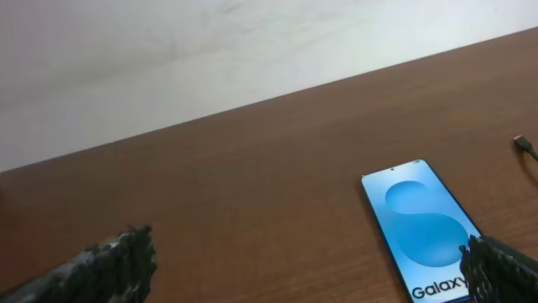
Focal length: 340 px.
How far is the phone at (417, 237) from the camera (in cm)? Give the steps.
Actual span ~ 7.4 cm
Edges: (390, 249), (467, 218)
Span in the image = sqrt((467 - 390)**2 + (249 - 218)**2) = 83 px
Distance from the camera = focal length * actual span / span in the image = 340 * 7.4 / 83 = 30.3 cm
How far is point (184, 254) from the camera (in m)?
0.35
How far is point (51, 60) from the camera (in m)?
0.57
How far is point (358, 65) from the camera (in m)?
0.63
